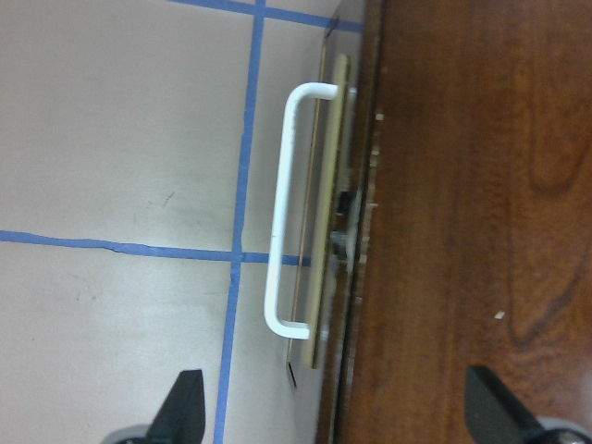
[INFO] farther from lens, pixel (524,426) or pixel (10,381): Pixel (10,381)
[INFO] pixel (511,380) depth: 9.9in
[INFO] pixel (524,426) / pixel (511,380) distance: 6.4in
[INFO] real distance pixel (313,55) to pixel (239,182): 5.7in
